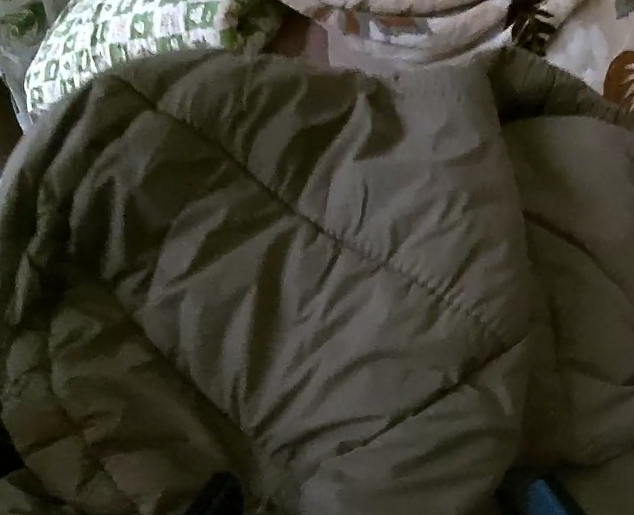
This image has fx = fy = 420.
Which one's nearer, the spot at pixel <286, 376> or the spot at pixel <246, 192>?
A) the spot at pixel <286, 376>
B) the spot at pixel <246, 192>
A) the spot at pixel <286, 376>
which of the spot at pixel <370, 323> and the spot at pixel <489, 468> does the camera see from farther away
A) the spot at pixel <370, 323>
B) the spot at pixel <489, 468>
A) the spot at pixel <370, 323>
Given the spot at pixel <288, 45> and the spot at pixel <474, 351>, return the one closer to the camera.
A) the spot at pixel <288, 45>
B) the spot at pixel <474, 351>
B) the spot at pixel <474, 351>
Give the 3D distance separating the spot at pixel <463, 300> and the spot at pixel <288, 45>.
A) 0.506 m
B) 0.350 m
A) 0.506 m
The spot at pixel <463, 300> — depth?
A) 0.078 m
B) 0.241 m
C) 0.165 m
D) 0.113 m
D) 0.113 m
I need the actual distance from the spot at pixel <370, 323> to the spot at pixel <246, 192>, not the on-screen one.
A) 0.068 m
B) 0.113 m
A) 0.068 m
